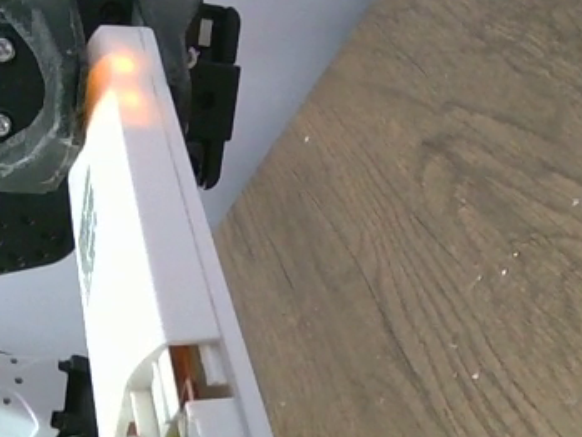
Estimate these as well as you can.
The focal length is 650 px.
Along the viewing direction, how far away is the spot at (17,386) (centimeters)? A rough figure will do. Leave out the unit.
45
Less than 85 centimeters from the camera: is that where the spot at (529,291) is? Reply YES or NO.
YES.
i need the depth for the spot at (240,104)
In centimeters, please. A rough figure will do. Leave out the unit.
73
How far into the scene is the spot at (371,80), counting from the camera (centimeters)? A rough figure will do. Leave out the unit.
59
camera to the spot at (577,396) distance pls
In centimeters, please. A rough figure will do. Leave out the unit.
32
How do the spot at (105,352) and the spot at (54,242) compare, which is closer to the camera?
spot at (105,352)
